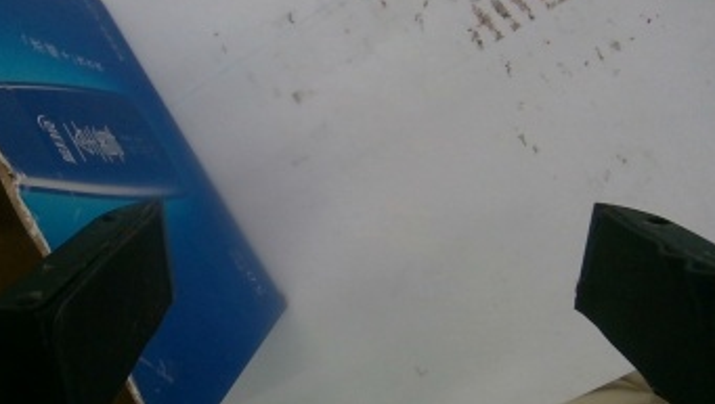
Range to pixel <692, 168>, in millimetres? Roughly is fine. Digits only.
288

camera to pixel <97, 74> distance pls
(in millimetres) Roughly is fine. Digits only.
231

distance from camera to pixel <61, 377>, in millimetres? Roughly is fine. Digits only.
58

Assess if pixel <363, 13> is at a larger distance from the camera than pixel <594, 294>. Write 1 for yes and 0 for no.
1

